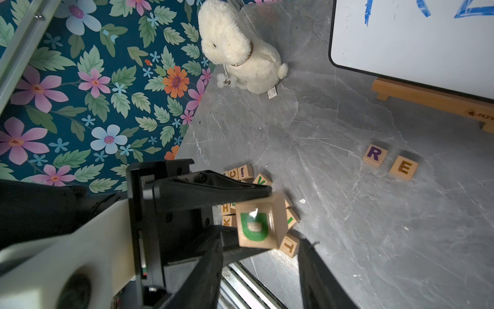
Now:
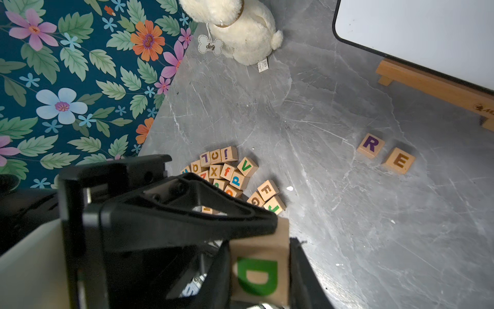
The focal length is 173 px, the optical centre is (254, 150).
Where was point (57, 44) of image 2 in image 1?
[109, 91]
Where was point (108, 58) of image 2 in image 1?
[145, 98]
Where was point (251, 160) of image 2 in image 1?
[265, 176]
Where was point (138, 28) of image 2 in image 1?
[168, 73]
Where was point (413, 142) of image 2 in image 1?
[416, 150]
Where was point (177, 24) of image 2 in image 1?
[199, 66]
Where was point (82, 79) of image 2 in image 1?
[125, 117]
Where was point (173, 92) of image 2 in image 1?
[195, 122]
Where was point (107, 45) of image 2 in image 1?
[145, 88]
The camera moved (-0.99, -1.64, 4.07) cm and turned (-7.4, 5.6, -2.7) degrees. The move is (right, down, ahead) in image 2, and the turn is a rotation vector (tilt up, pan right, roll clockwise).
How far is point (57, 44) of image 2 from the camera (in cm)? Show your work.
Same point in image 1: (109, 91)
Lens distortion: small, but non-square pixels can throw off triangulation
Estimated depth ≈ 38.4 cm
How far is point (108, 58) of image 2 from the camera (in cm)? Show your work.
Same point in image 1: (145, 98)
Lens distortion: small, but non-square pixels can throw off triangulation
Estimated depth ≈ 45.8 cm
